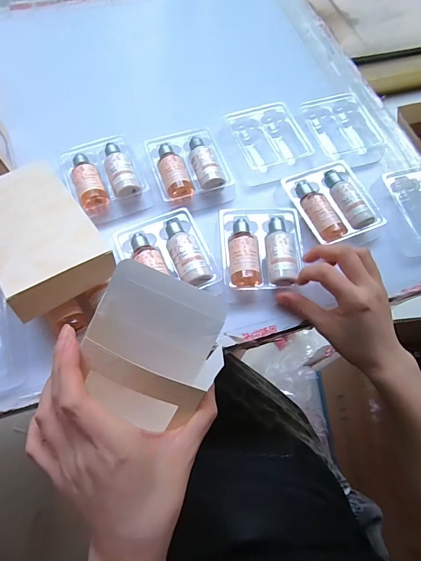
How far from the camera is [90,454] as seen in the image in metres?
0.199

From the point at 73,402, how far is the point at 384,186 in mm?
384

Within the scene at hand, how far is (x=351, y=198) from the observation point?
36.3cm

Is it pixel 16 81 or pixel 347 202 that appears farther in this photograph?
pixel 16 81

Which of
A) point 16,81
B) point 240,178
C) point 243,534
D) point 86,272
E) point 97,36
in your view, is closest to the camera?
point 86,272

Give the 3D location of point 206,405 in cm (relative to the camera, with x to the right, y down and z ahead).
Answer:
(-0.3, 8.8, 23.4)

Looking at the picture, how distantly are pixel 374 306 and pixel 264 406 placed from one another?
25.3 centimetres

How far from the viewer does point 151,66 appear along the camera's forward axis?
57.2 cm

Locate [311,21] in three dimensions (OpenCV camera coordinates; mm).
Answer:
(170, -434, 558)

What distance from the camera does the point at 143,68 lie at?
570 mm

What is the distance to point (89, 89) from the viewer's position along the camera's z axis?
54.9 cm

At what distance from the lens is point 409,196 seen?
38.7 cm

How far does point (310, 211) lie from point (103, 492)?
0.312 meters

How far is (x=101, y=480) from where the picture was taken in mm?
197

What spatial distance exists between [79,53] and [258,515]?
0.703 meters

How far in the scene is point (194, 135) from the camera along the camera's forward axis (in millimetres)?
413

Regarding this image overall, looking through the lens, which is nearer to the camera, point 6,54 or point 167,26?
point 6,54

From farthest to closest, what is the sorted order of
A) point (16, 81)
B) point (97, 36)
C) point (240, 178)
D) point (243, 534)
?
point (97, 36) > point (16, 81) > point (240, 178) > point (243, 534)

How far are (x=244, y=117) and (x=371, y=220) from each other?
209mm

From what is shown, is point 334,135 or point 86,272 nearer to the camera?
point 86,272

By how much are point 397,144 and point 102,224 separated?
15.43 inches

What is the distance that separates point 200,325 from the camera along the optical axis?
25.2 cm

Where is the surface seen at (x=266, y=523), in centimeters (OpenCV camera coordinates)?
(5.7, 24.5, 33.6)
